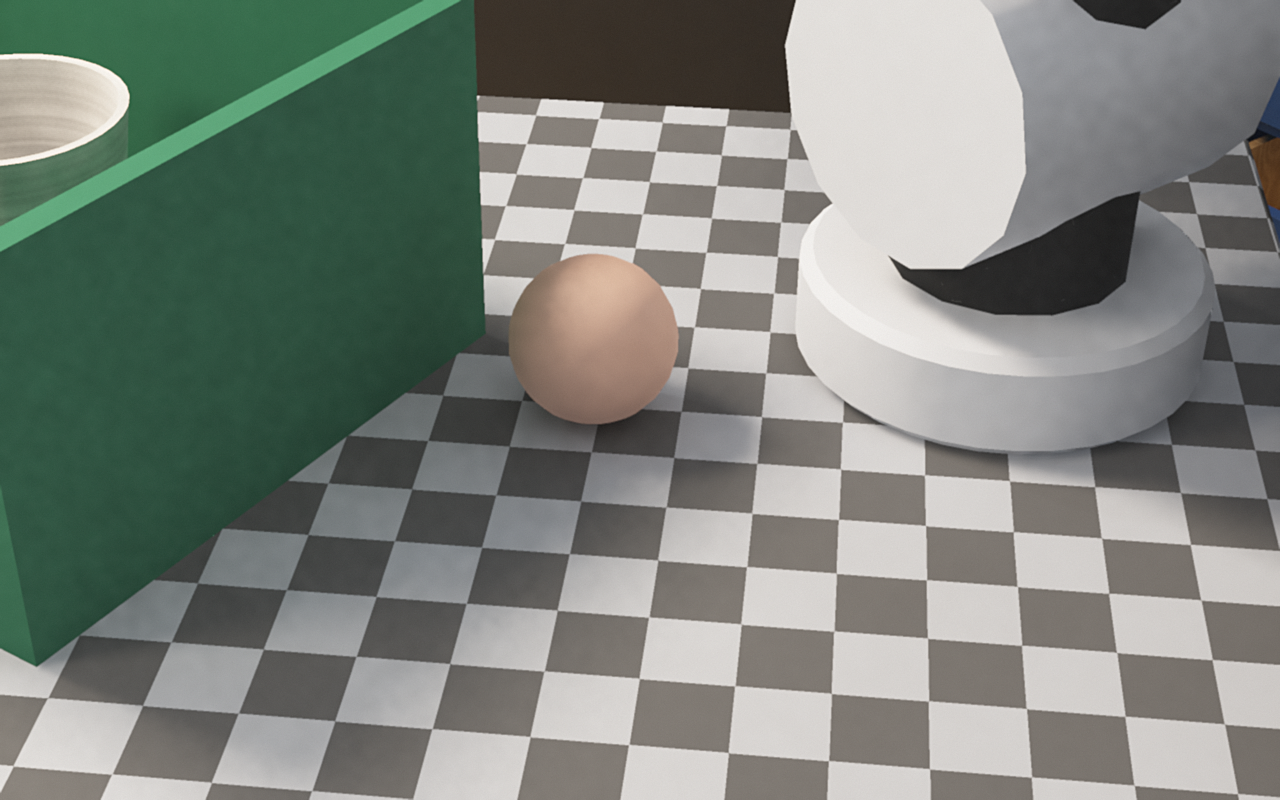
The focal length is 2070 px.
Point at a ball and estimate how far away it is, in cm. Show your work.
Location: (593, 339)
Edge pixels: (593, 254), (593, 423)
Size in the image = 423 - 254 = 169 px
Real size ≈ 5.1 cm
Distance from the camera = focal length · real size / size in the image = 2070 · 5.1 / 169 = 62.5 cm
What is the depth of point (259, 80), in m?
0.68
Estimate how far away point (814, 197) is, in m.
0.77
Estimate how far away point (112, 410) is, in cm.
54.1
